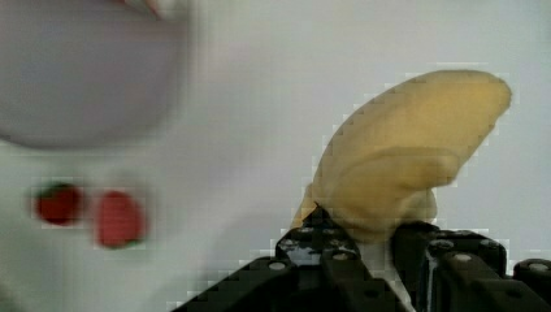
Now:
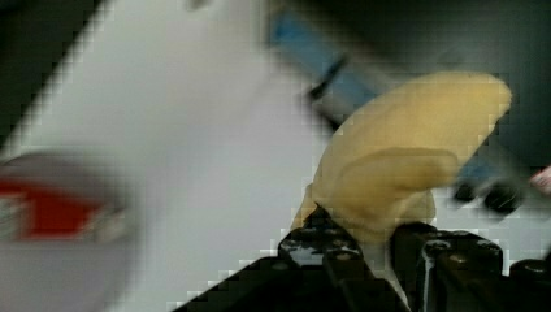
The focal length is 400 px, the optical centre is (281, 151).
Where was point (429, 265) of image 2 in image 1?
on the gripper
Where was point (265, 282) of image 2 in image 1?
on the gripper
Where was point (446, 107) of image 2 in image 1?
moved
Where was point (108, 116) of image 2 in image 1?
out of view
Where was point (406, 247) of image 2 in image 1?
on the gripper
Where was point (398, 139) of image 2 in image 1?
moved
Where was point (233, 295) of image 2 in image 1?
on the gripper
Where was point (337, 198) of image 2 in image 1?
moved
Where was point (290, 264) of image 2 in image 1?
on the gripper
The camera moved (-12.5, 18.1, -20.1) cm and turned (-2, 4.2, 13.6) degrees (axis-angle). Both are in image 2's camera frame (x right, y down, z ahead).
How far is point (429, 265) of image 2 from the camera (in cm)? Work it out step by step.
Match in image 1: it moves with the camera, so can't triangulate
Depth by eye ≈ 12.8 cm
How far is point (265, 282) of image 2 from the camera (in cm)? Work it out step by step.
Match in image 1: it moves with the camera, so can't triangulate
Depth by eye ≈ 9.8 cm
